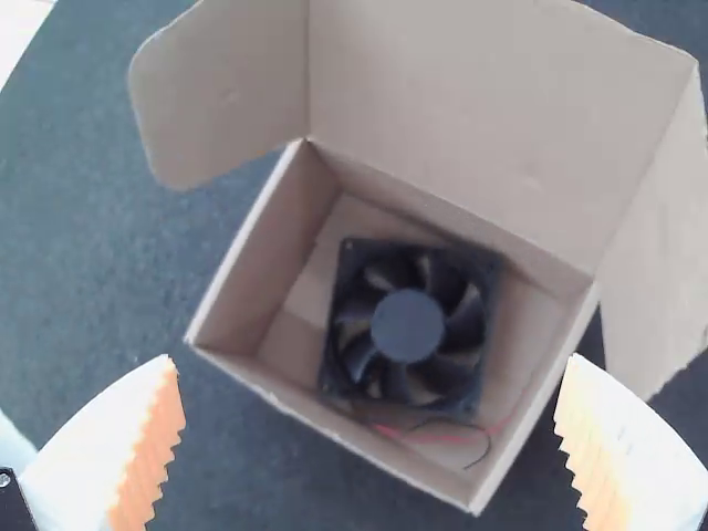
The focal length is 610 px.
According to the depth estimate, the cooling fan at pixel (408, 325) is 34.0cm from the camera.
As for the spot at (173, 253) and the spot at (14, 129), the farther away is the spot at (14, 129).
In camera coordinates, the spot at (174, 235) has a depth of 41.9cm.
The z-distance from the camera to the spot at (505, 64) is 21.7cm.
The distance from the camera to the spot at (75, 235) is 44.0cm.
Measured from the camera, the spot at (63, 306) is 43.0cm away.
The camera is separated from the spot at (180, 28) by 20.4cm.
